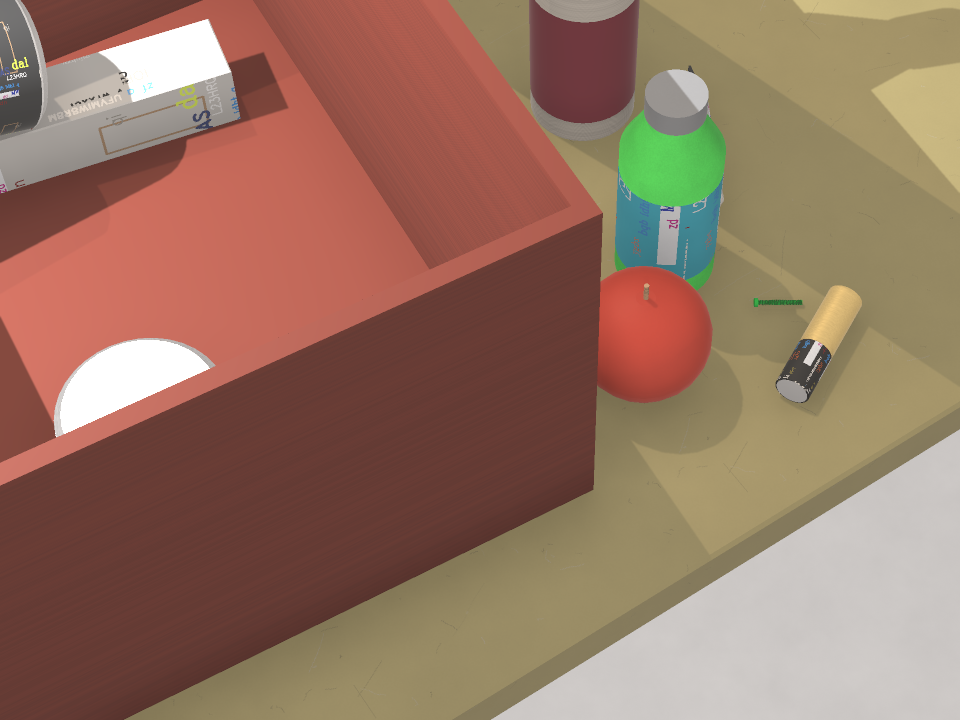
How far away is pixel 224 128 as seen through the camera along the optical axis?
3.692 ft

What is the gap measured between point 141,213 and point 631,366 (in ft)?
0.955

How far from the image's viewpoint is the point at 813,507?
1001 millimetres

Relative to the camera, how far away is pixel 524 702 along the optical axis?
178.9 centimetres

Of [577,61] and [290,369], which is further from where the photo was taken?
[577,61]

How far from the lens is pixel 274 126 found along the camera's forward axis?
1.125 metres

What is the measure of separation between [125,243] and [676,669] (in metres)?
0.871

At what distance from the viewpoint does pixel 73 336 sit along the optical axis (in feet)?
3.448

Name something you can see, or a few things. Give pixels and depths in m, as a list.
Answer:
- battery (818,344): 1.016 m

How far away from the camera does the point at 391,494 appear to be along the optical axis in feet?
2.952

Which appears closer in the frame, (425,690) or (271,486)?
(271,486)

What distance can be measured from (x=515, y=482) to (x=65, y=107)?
33.3cm

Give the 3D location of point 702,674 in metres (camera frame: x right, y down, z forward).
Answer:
(0.196, 0.277, 1.798)

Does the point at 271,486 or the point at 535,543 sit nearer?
the point at 271,486

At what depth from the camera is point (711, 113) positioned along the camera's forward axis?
1125mm

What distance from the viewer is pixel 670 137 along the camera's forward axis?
967 millimetres

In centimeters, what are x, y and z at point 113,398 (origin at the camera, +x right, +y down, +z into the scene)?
(-17.7, 1.9, 98.7)

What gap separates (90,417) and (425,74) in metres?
0.233
